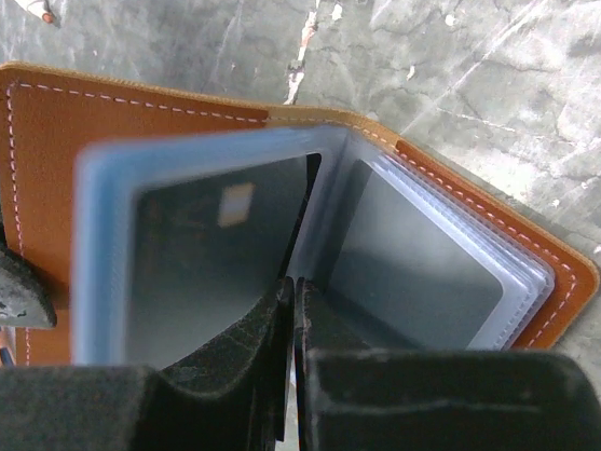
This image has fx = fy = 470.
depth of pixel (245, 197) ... 0.127 metres.
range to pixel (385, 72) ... 0.125 metres.
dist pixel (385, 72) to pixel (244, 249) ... 0.063 metres.
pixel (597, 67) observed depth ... 0.089 metres.
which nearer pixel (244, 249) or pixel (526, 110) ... Pixel (526, 110).
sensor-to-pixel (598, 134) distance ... 0.092 metres.
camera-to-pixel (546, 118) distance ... 0.098 metres.
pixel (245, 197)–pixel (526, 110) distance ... 0.072 metres.
